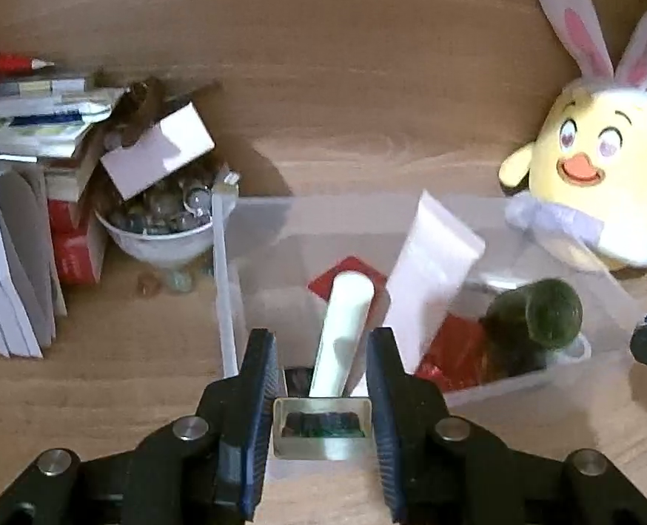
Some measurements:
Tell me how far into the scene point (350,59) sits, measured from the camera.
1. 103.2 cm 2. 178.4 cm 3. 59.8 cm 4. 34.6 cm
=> 4
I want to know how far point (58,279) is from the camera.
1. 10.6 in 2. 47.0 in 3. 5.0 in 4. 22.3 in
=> 1
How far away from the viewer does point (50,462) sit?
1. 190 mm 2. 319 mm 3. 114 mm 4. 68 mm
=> 4
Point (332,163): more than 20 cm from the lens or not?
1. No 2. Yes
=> 2
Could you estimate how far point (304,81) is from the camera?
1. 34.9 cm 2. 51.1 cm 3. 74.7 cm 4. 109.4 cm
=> 1
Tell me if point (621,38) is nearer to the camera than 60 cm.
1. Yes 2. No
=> 1
